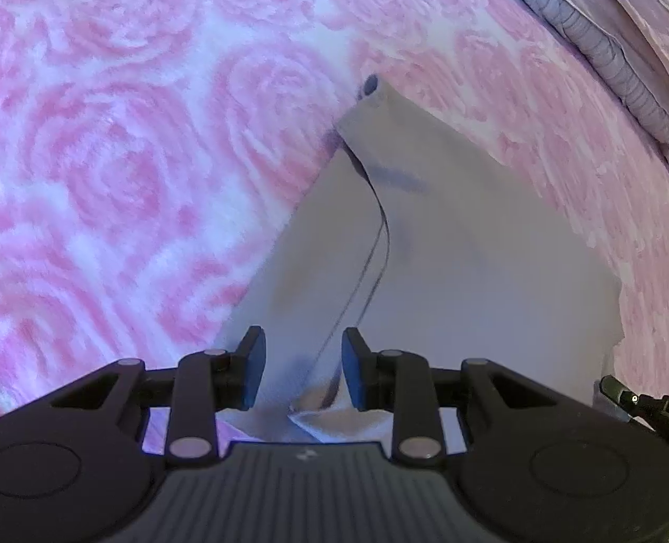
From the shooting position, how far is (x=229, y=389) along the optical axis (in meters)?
0.098

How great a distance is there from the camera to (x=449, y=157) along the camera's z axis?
0.886ft

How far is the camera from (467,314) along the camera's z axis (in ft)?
0.820

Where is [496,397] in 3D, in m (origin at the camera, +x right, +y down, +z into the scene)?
(0.036, 0.028, 0.078)

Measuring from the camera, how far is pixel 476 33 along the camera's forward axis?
0.363m

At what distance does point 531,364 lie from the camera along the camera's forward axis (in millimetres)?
270

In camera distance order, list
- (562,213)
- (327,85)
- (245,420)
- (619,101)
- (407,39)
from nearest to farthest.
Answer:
(245,420) → (327,85) → (407,39) → (562,213) → (619,101)

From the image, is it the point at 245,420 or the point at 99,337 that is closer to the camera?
the point at 99,337

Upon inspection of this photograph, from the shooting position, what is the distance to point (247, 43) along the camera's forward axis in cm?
23.0

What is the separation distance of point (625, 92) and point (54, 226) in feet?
2.699

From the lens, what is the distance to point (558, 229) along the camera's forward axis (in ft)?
1.089

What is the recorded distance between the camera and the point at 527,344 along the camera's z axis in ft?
0.891

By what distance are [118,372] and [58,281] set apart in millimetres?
100

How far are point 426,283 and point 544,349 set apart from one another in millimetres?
134

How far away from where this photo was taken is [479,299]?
25.8 centimetres

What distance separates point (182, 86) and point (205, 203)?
7.9cm

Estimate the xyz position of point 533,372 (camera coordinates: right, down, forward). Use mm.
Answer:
(155, 81, 269)

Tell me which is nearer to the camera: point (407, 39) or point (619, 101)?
point (407, 39)

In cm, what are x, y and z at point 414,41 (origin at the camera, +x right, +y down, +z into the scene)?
(7.7, -20.9, 30.9)

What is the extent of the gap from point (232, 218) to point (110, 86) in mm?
110

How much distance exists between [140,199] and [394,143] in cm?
16.2

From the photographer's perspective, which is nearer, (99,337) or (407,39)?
(99,337)

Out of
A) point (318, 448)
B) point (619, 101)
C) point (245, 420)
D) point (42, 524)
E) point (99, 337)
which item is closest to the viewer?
point (42, 524)
